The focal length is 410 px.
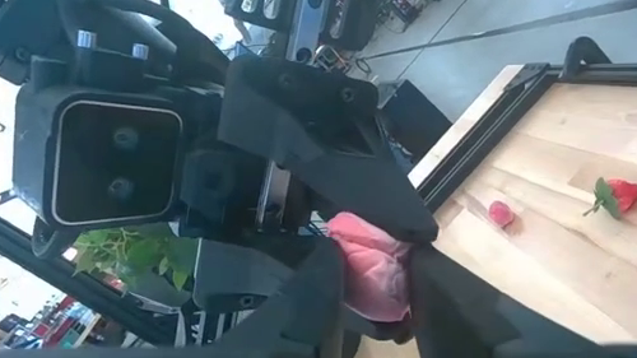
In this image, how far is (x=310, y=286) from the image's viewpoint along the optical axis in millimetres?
75

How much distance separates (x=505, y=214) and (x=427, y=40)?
468.9 cm

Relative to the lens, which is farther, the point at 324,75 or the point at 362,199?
the point at 324,75

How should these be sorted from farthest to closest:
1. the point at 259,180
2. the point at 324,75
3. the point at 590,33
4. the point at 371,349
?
1. the point at 590,33
2. the point at 371,349
3. the point at 259,180
4. the point at 324,75

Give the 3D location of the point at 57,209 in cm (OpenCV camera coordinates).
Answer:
(-8.8, 1.1, 14.5)

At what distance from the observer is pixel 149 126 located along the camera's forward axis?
16.0 centimetres

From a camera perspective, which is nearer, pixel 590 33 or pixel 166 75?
pixel 166 75

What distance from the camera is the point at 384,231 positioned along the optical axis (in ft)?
0.35

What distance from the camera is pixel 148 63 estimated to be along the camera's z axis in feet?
0.56

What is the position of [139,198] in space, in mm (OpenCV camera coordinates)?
(-68, 7, 162)

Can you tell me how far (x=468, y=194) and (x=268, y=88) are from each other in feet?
1.80

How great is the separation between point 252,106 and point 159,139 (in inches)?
1.89

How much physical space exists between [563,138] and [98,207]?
550mm

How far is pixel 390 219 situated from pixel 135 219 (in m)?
0.11

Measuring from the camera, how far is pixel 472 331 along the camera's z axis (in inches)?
2.52

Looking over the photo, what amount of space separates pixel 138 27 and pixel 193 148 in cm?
7.8

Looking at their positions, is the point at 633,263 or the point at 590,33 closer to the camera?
the point at 633,263

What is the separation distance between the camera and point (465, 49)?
384.4 centimetres

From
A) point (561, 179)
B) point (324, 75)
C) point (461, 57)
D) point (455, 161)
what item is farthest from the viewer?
point (461, 57)

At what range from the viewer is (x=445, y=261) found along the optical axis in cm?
8.6

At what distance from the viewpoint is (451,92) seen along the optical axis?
336.4 centimetres

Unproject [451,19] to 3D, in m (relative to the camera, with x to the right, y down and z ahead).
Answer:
(1.590, -1.895, 4.858)

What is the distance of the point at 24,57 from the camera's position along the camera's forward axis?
0.635 ft
